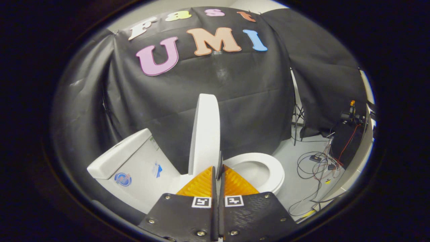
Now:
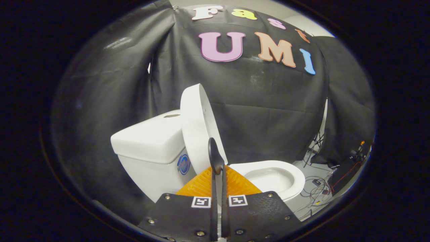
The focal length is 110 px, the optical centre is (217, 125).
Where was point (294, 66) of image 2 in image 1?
[239, 49]
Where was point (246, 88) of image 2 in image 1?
[193, 90]
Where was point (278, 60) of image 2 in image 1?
[218, 50]
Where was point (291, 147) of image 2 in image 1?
[267, 131]
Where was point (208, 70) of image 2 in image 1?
[153, 85]
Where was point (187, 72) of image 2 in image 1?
[137, 95]
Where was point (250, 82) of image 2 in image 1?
[194, 83]
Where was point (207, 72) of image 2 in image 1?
[153, 88]
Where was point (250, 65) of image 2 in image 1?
[190, 66]
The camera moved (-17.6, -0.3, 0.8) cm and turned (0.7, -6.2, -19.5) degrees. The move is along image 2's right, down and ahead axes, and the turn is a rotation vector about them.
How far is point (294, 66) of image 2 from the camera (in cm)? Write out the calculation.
In image 1: (239, 49)
Lens distortion: too large to triangulate
Depth by eye ~ 58.2 cm
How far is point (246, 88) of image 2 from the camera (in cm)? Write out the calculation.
In image 1: (193, 90)
Lens distortion: too large to triangulate
Depth by eye ~ 65.0 cm
